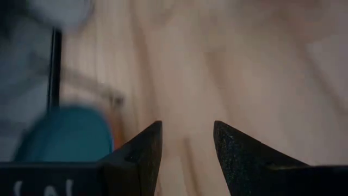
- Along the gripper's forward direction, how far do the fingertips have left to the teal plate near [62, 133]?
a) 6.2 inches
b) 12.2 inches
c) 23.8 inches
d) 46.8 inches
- a) 6.2 inches
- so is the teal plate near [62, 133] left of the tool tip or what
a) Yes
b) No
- a) Yes
